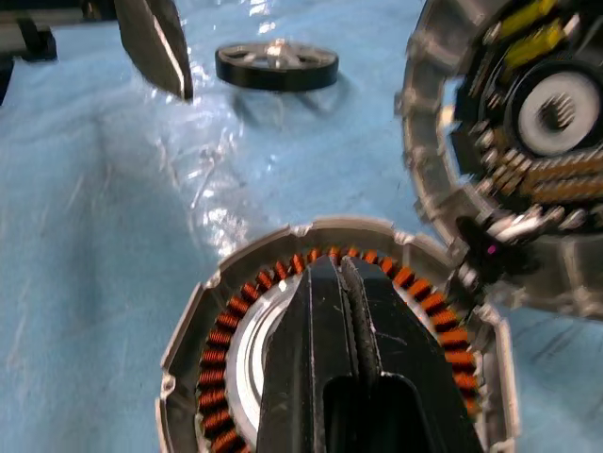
(1) Find the depth of the spoked rotor located at 276,67.
Solution: It's 22.7 cm away.
(2) between the surface at 268,48 and the surface at 498,137 which is further from camera
Solution: The more distant is the surface at 268,48.
(3) Farther one, the surface at 158,56 or the surface at 271,147?
Solution: The surface at 271,147.
(4) From the camera's point of view, which is nearer: the surface at 285,190 or the surface at 126,324?
Solution: Going with the surface at 126,324.
(5) How far does the spoked rotor located at 276,67 sit from the surface at 285,190?
Solution: 8.4 cm
(6) Depth reading at the surface at 24,311?
Solution: About 17.0 cm from the camera.
(7) Tell me how far it is between the surface at 24,311 and the surface at 268,48.
Solution: I'd say 21.6 cm.
